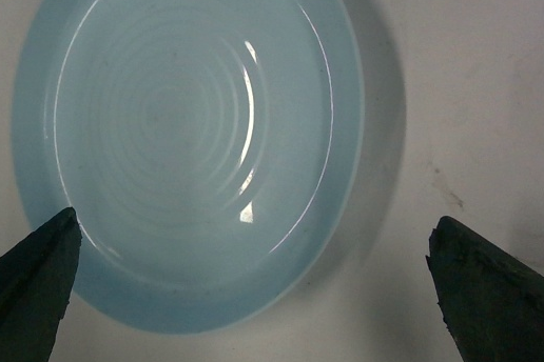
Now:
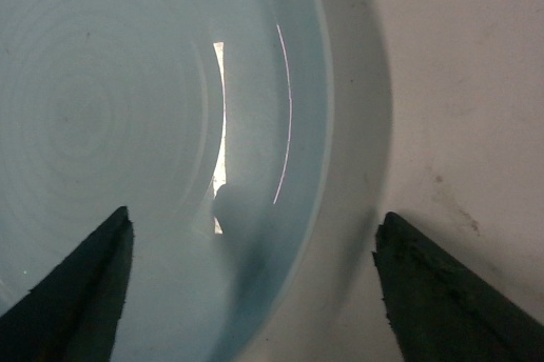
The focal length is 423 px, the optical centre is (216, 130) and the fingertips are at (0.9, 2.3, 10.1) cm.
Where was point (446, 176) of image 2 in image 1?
[442, 168]
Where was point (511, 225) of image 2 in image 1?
[485, 204]
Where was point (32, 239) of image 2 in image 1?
[124, 208]
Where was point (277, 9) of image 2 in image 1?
[324, 44]
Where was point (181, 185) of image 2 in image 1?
[246, 172]
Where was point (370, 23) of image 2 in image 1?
[392, 58]
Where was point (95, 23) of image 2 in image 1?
[180, 46]
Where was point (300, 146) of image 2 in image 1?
[339, 144]
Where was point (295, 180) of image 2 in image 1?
[334, 169]
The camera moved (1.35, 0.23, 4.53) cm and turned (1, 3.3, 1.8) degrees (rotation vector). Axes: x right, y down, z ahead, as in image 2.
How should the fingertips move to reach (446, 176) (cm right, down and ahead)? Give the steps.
Match in image 1: (442, 168)
Lens distortion: small
With the camera's turn undone = (442, 168) rotated by (-1, -3.3, -1.8) degrees = (413, 168)
Disparity in x = 413 − 446 = -33 px
Pixels from centre = 413 − 216 = 197 px
Depth = (focal length × move right − pixels from centre × move ahead) / disparity = (423 × 1.35 − 197 × 4.53) / (-33) = (571.05 − 892.41) / (-33) = -321.36 / (-33) = 9.7 cm
Right of the camera = (x − centre x) × depth / focal length = (446 − 216) × 9.7 / 423 = 5.3 cm
Down from the camera = (y − centre y) × depth / focal length = (176 − 130) × 9.7 / 423 = 1.1 cm
From the fingertips = (right, down, depth) − fingertips = (5.3, 1.1, 9.7) − (0.9, 2.3, 10.1) = (4.4, -1.2, -0.4) cm
Would the fingertips close on that exact spot? maybe
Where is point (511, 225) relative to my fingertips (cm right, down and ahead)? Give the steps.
Match in image 1: (485, 204)
Lens distortion: small
With the camera's turn undone = (485, 204) rotated by (-1, -3.3, -1.8) degrees = (455, 201)
Disparity in x = 455 − 511 = -56 px
Pixels from centre = 455 − 216 = 239 px
Depth = (focal length × move right − pixels from centre × move ahead) / disparity = (423 × 1.35 − 239 × 4.53) / (-56) = (571.05 − 1082.67) / (-56) = -511.62 / (-56) = 9.1 cm
Right of the camera = (x − centre x) × depth / focal length = (511 − 216) × 9.1 / 423 = 6.3 cm
Down from the camera = (y − centre y) × depth / focal length = (225 − 130) × 9.1 / 423 = 2.0 cm
From the fingertips = (right, down, depth) − fingertips = (6.3, 2.0, 9.1) − (0.9, 2.3, 10.1) = (5.4, -0.3, -1.0) cm
Would the fingertips close on that exact spot? no
